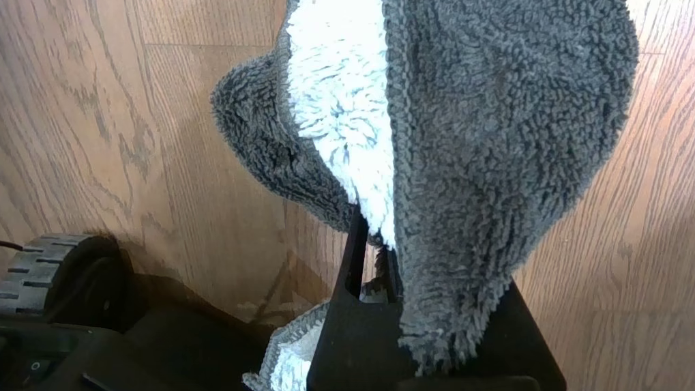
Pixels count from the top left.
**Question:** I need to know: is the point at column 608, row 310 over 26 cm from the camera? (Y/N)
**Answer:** Y

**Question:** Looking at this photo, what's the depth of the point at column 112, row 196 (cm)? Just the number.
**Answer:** 51.0

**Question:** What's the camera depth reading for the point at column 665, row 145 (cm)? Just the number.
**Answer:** 44.1

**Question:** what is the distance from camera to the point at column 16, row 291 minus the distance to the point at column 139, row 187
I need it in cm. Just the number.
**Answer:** -7.9

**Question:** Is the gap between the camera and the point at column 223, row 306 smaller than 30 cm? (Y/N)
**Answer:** N

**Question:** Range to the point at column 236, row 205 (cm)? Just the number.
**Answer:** 50.2

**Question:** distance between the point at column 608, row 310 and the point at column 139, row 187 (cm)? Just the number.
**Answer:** 58.5

